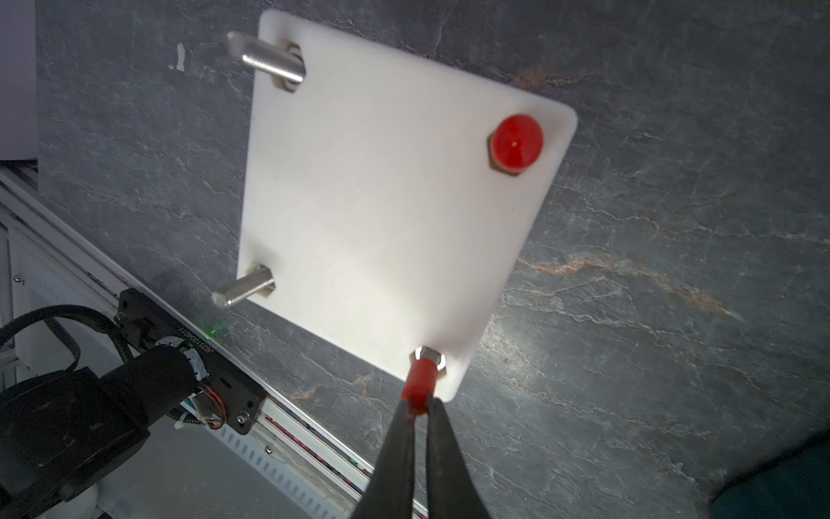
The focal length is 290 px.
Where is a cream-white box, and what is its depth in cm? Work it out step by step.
Position in the image: (381, 202)
Edge pixels: (302, 328), (424, 58)
Size in the image = √((424 - 302)² + (328 - 58)²) = 296 px
Physical size ≈ 10.8 cm
Depth = focal length × physical size / size in the image = 290 × 10.8 / 296 = 10.6 cm
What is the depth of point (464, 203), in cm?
9.4
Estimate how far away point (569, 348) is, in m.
0.210
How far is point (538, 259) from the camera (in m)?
0.200
